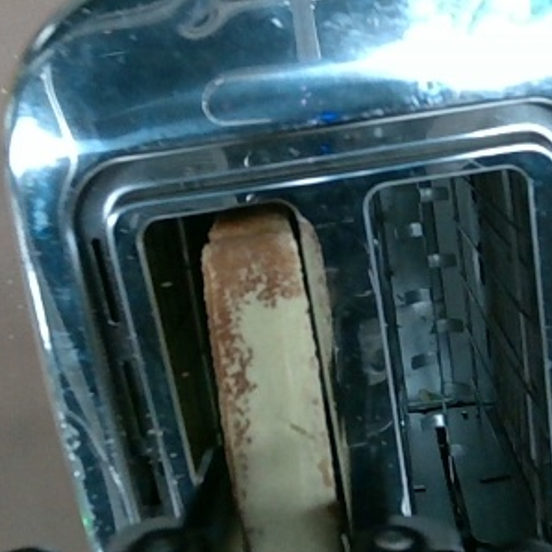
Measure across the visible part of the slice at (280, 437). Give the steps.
Real size ≈ 2.2 cm
Endpoints: (224, 444), (333, 431)
Apparent size = √((333 − 224)² + (444 − 431)²) = 110 px
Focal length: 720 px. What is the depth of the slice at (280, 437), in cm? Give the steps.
Depth = focal length × real size ÷ apparent size = 720 × 2.2 ÷ 110 = 14.4 cm
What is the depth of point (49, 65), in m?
0.153
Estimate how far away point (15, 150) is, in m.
0.157
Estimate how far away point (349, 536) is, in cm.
14.6
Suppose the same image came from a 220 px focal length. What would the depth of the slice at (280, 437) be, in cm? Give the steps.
Depth = focal length × real size ÷ apparent size = 220 × 2.2 ÷ 110 = 4.4 cm
